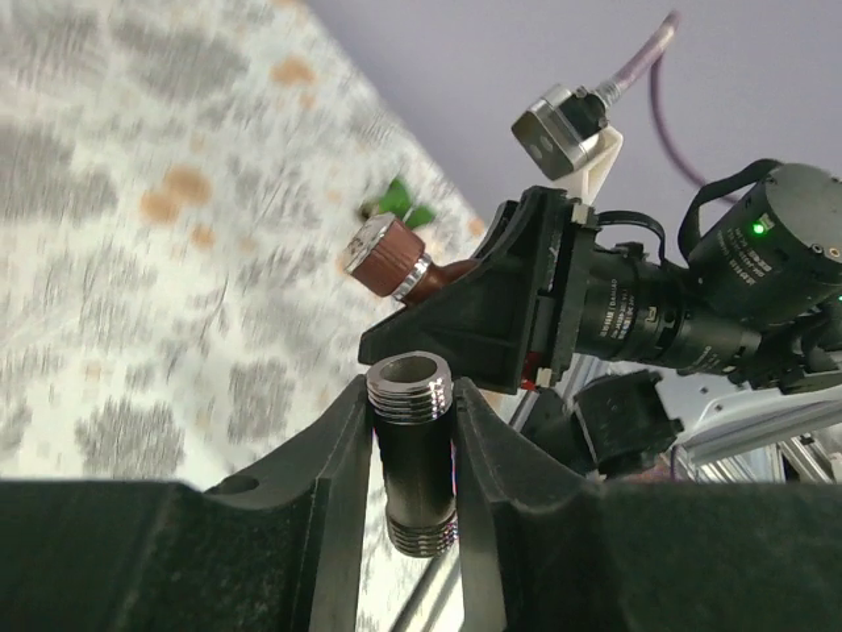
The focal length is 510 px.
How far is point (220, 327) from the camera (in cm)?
38.7
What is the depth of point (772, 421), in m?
0.718
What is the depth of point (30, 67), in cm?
39.2
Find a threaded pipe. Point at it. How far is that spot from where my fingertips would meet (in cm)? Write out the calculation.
Where the fingertips would meet: pixel (411, 386), depth ≈ 14.9 cm
Threaded pipe: pixel (416, 468), depth ≈ 12.2 cm
Ahead = object depth - fingertip depth = 12.2 - 14.9 = -2.7 cm
Right of the fingertips ≈ 0.2 cm
Down from the fingertips ≈ 1.6 cm
Straight-line distance = √(ahead² + right² + down²) = √((-2.7)² + 0.2² + 1.6²) = 3.1 cm
